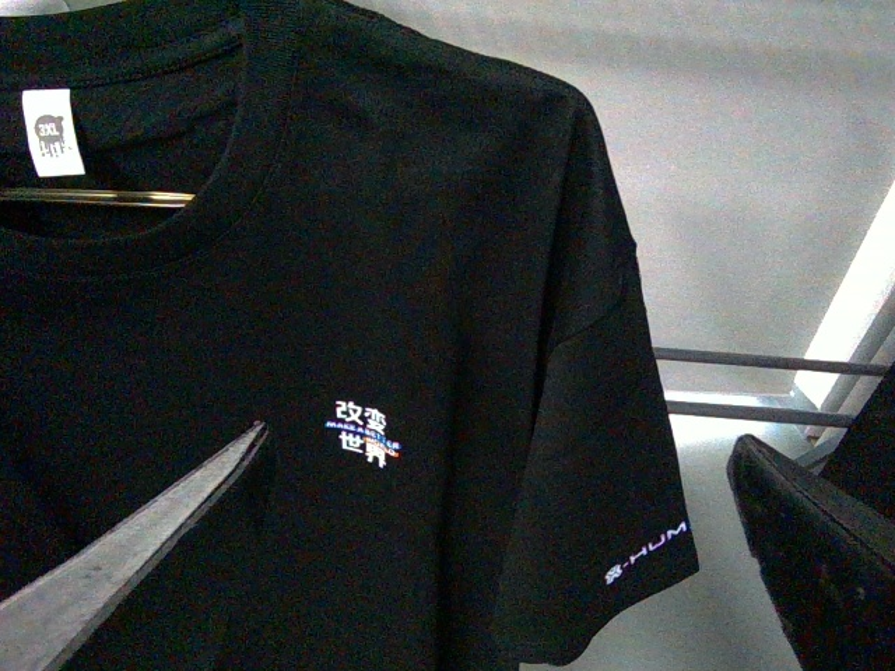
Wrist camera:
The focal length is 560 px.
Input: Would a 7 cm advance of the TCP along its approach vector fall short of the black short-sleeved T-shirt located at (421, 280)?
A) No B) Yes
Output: B) Yes
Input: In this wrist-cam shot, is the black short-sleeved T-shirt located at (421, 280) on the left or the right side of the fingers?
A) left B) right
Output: A) left
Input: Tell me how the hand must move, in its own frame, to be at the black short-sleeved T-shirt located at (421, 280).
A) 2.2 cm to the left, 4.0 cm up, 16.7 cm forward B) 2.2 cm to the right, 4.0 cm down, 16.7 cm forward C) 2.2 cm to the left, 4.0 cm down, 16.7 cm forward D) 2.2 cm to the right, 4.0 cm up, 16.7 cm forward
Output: C) 2.2 cm to the left, 4.0 cm down, 16.7 cm forward
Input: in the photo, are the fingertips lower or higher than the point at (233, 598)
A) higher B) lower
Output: A) higher
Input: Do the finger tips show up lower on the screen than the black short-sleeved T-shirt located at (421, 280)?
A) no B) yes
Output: B) yes
